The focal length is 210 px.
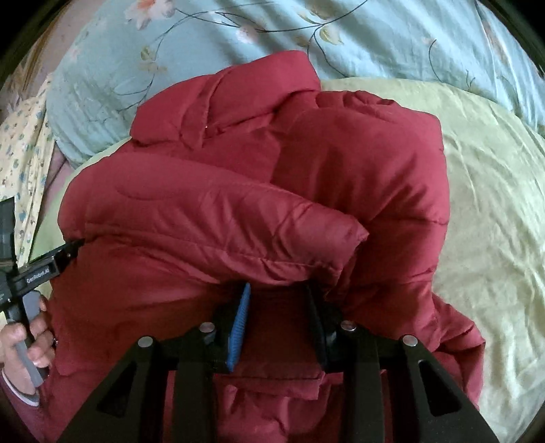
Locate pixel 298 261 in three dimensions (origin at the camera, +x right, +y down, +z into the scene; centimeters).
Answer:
(1.1, 1.5, 10.3)

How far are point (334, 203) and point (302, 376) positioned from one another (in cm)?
8.8

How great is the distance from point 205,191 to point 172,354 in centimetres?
8.1

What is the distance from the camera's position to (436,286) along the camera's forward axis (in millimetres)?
104

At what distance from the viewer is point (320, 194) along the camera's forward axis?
0.112 metres

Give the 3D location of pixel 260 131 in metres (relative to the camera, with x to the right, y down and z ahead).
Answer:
(-0.014, -0.085, 0.162)

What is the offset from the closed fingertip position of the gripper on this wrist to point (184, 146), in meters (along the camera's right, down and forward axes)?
(-0.094, -0.124, 0.057)

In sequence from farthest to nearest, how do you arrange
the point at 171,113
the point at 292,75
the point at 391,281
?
the point at 171,113, the point at 292,75, the point at 391,281

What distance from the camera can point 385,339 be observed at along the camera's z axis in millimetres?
67

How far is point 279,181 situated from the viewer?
0.425ft

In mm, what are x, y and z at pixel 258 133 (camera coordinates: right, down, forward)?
(-15, -83, 162)

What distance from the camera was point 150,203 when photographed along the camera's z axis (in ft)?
0.364

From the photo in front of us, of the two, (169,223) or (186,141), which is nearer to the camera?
(169,223)

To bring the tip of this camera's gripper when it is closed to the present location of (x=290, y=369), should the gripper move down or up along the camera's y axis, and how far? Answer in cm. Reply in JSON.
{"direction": "down", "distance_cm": 2.8}

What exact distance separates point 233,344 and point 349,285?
0.066m

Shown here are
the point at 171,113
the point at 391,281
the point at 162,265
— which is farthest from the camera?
the point at 171,113

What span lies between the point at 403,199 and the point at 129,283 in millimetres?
159

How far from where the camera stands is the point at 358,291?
10.0cm

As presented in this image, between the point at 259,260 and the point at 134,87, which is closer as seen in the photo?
the point at 259,260

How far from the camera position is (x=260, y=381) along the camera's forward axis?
8.4cm

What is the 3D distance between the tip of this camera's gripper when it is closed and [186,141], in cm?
17.1

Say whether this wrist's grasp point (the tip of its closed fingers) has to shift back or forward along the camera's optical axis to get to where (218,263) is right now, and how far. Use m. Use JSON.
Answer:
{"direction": "back", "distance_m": 0.022}

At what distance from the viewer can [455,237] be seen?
0.110 m

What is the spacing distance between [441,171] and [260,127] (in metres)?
0.146

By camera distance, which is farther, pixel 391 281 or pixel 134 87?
pixel 134 87

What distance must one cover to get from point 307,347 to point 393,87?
0.928 ft

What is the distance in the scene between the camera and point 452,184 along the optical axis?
0.409 feet
